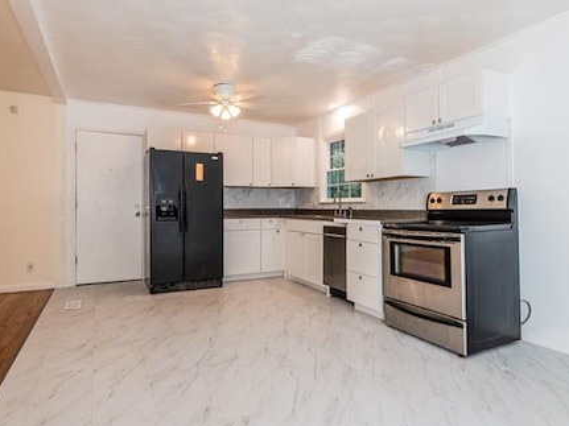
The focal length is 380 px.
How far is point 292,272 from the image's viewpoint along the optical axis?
515 cm

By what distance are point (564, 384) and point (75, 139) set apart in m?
5.35

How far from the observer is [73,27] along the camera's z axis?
2.83 m

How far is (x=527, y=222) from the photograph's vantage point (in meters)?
2.98

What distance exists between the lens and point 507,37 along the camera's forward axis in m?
3.10

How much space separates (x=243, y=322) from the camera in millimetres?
3345

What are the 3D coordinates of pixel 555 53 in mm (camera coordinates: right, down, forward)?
(1958, -1156, 2842)

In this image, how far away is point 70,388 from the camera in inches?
83.7

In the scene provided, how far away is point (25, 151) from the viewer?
455 cm

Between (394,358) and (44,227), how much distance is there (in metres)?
4.35

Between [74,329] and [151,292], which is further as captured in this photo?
[151,292]

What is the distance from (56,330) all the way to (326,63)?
3367mm

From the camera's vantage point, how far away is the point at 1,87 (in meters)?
4.30

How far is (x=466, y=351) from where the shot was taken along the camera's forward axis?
8.66ft

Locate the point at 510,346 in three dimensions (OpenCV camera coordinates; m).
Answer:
(1.69, 1.00, 2.90)

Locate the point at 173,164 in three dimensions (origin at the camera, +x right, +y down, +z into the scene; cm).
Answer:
(-132, -58, 447)

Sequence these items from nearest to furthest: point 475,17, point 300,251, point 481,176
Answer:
1. point 475,17
2. point 481,176
3. point 300,251

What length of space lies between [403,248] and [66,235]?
4.05 meters

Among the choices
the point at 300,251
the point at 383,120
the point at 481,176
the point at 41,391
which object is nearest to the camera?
the point at 41,391

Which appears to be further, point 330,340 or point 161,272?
point 161,272

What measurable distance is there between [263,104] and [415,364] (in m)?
3.63

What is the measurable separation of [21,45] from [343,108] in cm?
356
